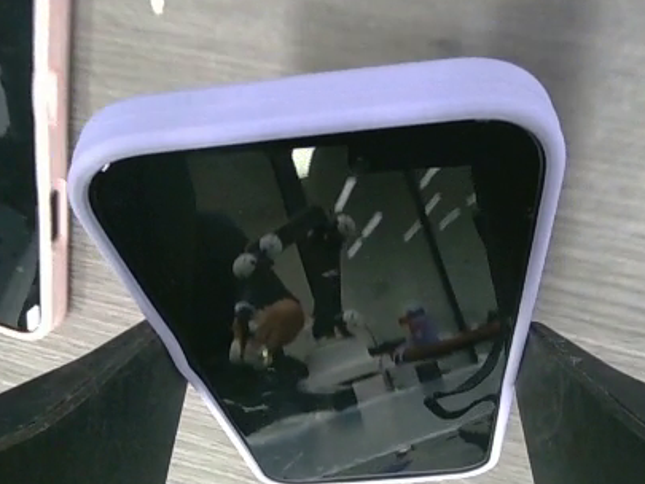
Query: Estimate depth: the surface at (97,40). (in mm) A rough figure will do. Format: JSON
Result: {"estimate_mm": 194}
Query: From where this photo was taken, how far away is the purple phone @ (320,244), in mm? A rough figure will do. Format: JSON
Result: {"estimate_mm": 106}
Query: how much further back is the surface at (287,433) compared to the surface at (314,366)
(in mm) A rough figure will do. Format: JSON
Result: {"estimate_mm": 21}
